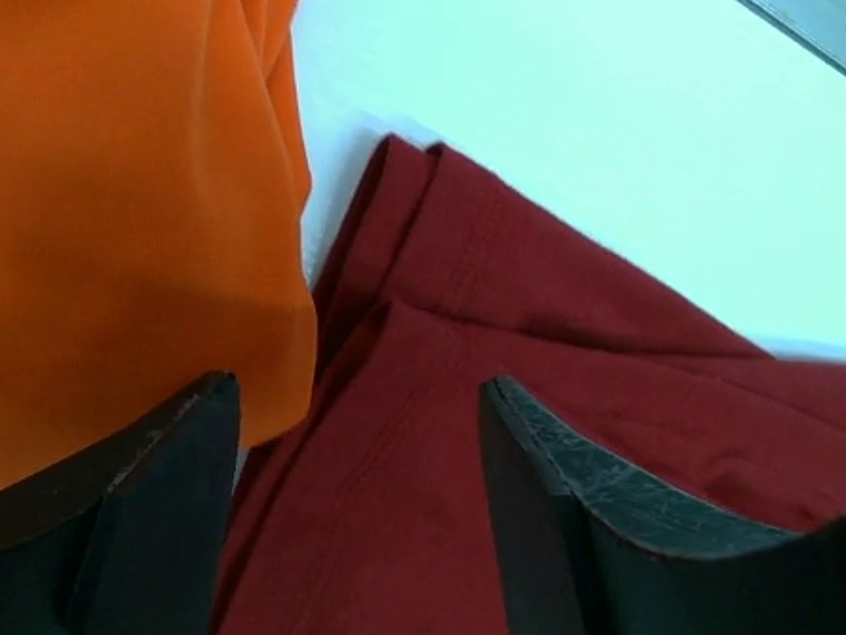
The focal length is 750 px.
(1) Compared with the orange t-shirt @ x=44, y=173, is the red cloth @ x=360, y=626 closer to the camera or farther from it?
Solution: Farther.
(2) is the orange t-shirt @ x=44, y=173 left or right of the red cloth @ x=360, y=626 in this picture?
Solution: Left.
(3) Should the red cloth @ x=360, y=626 go down or up in the frame in order to reach the orange t-shirt @ x=44, y=173?
Solution: Up.
